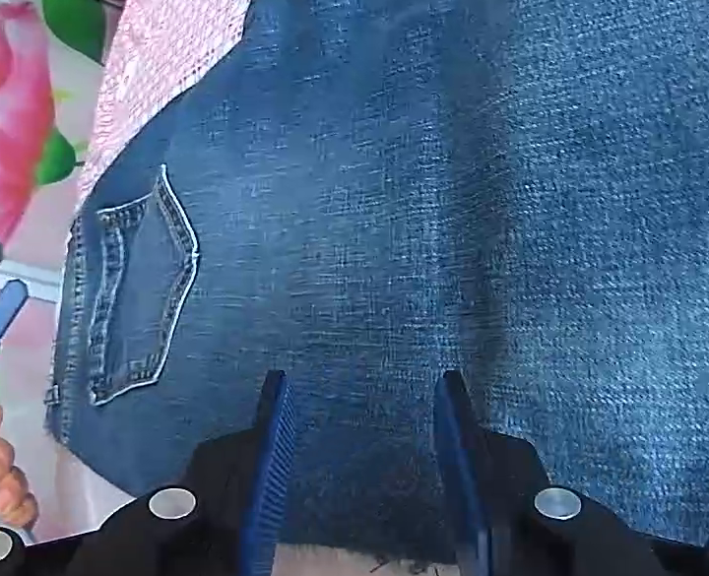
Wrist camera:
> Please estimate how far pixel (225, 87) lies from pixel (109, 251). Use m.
0.159 m
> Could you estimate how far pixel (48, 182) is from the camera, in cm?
132.3 cm
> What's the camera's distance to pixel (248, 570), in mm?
73 mm
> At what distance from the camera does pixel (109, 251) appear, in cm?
36.8 cm
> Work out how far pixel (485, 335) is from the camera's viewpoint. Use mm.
144 mm
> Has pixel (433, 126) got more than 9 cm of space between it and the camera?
yep
